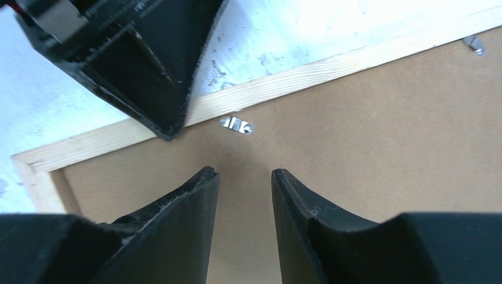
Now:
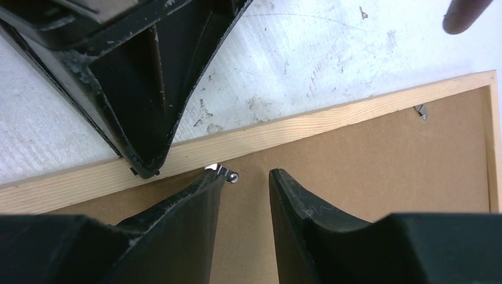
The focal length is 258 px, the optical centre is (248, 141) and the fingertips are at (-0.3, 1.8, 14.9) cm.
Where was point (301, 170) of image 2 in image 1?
[319, 119]
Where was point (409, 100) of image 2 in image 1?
[451, 32]
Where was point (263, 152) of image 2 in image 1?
[275, 102]
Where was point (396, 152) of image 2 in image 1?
[438, 95]
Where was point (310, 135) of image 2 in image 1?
[323, 81]
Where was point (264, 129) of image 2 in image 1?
[272, 79]
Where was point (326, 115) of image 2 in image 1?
[340, 59]
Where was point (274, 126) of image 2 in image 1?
[282, 75]
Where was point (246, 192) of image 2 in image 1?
[262, 142]
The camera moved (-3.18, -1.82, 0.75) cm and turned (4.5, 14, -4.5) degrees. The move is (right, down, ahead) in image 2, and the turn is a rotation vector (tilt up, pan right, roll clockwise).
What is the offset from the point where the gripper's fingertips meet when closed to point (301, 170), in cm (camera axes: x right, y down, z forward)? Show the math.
Match in image 1: (319, 119)
Lens distortion: small
Corrected for the turn = (319, 119) rotated by (-4.5, -14, 4.5) degrees = (255, 143)
Parallax in x = 255 - 301 = -46 px
Pixels from centre = 255 - 248 = 7 px
Depth = (focal length · move right - pixels from centre · move ahead) / parallax = (258 · (-3.18) - 7 · 0.75) / (-46) = (-820.44 - 5.25) / (-46) = -825.69 / (-46) = 17.9 cm
Right of the camera = (x - centre x) · depth / focal length = (301 - 248) · 17.9 / 258 = 3.7 cm
Down from the camera = (y - centre y) · depth / focal length = (170 - 141) · 17.9 / 258 = 2.0 cm
From the fingertips = (right, down, depth) - fingertips = (3.7, 2.0, 17.9) - (-0.3, 1.8, 14.9) = (4.0, 0.2, 3.0) cm
Is that point where the fingertips would close? no
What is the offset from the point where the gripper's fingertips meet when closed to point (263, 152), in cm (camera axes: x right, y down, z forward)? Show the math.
Match in image 1: (275, 102)
Lens distortion: small
Corrected for the turn = (275, 102) rotated by (-4.5, -14, 4.5) degrees = (214, 122)
Parallax in x = 214 - 263 = -49 px
Pixels from centre = 214 - 248 = -34 px
Depth = (focal length · move right - pixels from centre · move ahead) / parallax = (258 · (-3.18) - (-34) · 0.75) / (-49) = (-820.44 - (-25.5)) / (-49) = -794.94 / (-49) = 16.2 cm
Right of the camera = (x - centre x) · depth / focal length = (263 - 248) · 16.2 / 258 = 0.9 cm
Down from the camera = (y - centre y) · depth / focal length = (152 - 141) · 16.2 / 258 = 0.7 cm
From the fingertips = (right, down, depth) - fingertips = (0.9, 0.7, 16.2) - (-0.3, 1.8, 14.9) = (1.2, -1.1, 1.3) cm
Is that point where the fingertips would close? no
